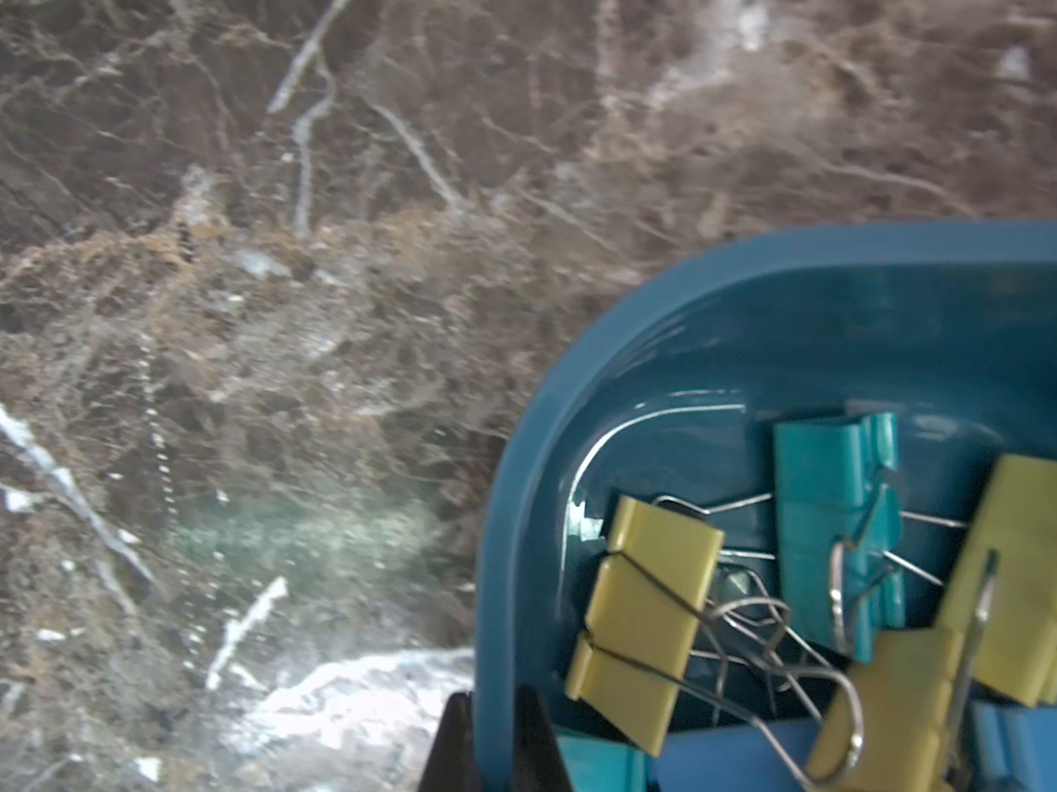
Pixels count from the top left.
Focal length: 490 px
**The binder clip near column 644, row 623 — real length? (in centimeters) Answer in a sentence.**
The estimated length of the binder clip near column 644, row 623 is 4.6 centimeters.

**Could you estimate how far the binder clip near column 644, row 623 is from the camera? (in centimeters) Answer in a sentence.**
The distance from the camera to the binder clip near column 644, row 623 is 11.0 centimeters.

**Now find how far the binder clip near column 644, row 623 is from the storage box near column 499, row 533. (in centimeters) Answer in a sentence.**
The 3D distance between the storage box near column 499, row 533 and the binder clip near column 644, row 623 comes to 5.8 centimeters.

